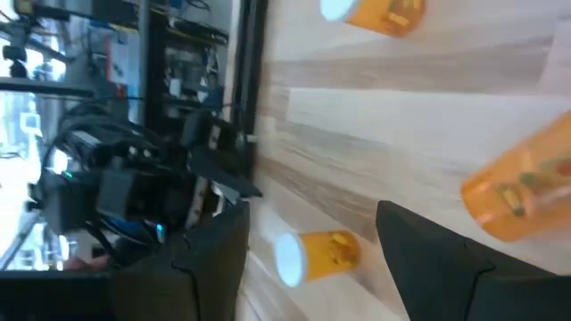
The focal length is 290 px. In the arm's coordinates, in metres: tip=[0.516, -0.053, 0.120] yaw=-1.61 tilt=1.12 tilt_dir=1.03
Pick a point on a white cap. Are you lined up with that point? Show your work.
White cap: pixel (290, 254)
Going straight down, the gripper lands at: (495, 204)
Gap right in the picture ≈ -0.127 m
Gap up in the picture ≈ -0.047 m
Picture right, in the arm's axes = (cos(yaw), sin(yaw)) = (cos(-1.61), sin(-1.61)) = (-0.039, -0.999)
Picture up, in the arm's axes = (-sin(yaw), cos(yaw)) = (0.999, -0.039)
Move = gap right × picture right + gap up × picture up = -0.127 × (-0.039, -0.999) + (-0.047) × (0.999, -0.039) = (-0.042, 0.129) m
Goal = tip + move = (0.516, -0.053) + (-0.042, 0.129) = (0.474, 0.076) m
Distance to move = √((-0.042)² + 0.129²) = 0.136 m
Lined up (within 0.02 m)? 0.136 ≥ 0.02, so no
